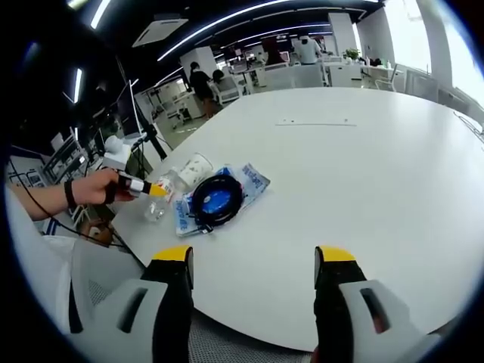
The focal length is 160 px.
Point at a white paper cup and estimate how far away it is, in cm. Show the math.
Location: (197, 166)
Opposite edges: (183, 181), (206, 159)
Span in the image = √((206 - 183)² + (181 - 159)²) = 32 px
Actual span ≈ 8.1 cm
Depth = focal length × actual span / span in the image = 160 × 8.1 / 32 = 40.5 cm
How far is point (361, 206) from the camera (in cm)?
22.9
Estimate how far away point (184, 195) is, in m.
0.357
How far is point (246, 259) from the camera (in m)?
0.229
